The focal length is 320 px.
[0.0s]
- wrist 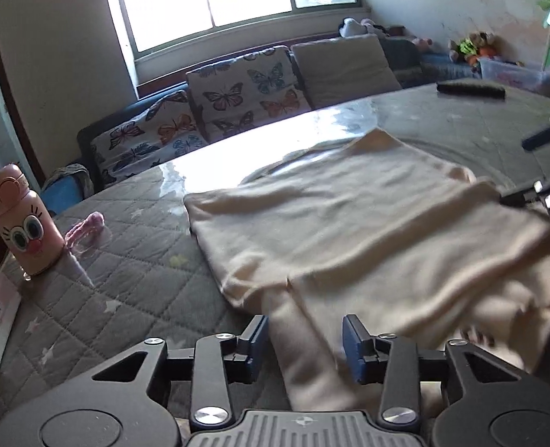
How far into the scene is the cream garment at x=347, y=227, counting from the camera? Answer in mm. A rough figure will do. 278 mm
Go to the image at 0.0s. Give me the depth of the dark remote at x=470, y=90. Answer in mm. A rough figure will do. 576 mm
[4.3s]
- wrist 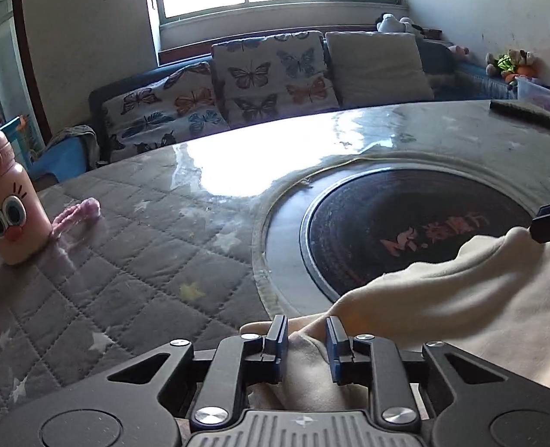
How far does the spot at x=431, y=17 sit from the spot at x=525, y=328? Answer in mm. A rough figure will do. 2786 mm
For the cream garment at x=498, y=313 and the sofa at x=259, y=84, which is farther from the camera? the sofa
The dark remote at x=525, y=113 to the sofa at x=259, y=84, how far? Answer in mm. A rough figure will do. 1321 mm
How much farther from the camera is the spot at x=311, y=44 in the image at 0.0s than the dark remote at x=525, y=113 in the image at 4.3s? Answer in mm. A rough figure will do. 1230 mm
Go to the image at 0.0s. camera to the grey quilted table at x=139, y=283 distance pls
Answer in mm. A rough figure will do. 284 mm
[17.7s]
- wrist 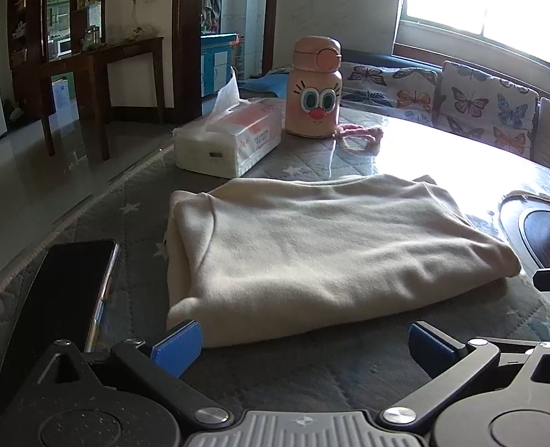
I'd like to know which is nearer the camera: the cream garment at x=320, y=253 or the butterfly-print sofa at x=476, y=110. the cream garment
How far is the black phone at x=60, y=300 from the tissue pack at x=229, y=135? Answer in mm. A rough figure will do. 220 mm
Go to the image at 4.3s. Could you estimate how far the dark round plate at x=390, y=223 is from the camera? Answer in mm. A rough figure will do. 266 mm
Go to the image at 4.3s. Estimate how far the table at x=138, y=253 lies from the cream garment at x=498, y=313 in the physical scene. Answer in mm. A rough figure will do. 281 mm
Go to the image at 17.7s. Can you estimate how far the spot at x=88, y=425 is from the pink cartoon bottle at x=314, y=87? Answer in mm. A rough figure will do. 444 mm
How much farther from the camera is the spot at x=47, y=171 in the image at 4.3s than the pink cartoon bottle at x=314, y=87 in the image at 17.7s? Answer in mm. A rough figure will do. 598 mm
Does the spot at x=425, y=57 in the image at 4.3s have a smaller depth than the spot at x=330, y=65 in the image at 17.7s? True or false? false
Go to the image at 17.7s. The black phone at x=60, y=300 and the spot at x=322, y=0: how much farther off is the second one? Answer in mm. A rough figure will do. 1470 mm
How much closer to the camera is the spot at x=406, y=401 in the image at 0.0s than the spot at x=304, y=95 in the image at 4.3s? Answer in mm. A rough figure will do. 1545 mm
